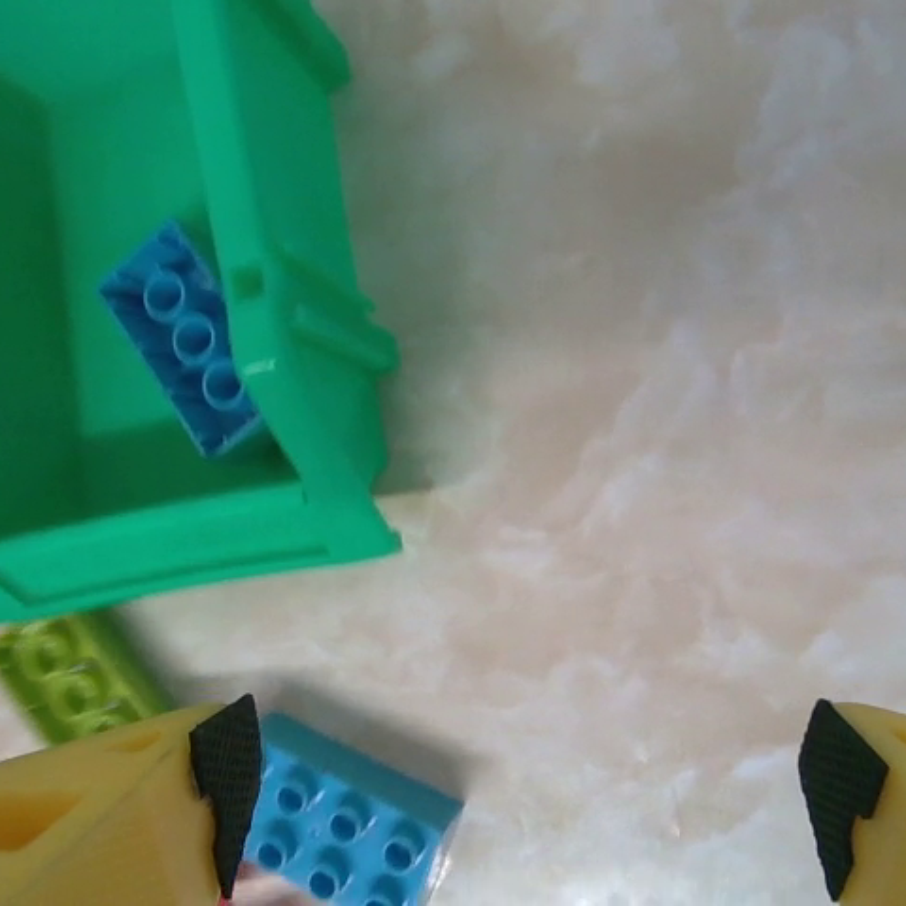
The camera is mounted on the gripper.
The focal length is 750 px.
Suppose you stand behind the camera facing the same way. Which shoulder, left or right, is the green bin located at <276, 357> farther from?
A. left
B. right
B

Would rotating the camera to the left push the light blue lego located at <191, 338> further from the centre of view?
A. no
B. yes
A

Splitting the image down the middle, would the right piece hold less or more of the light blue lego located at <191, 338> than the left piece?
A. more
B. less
B

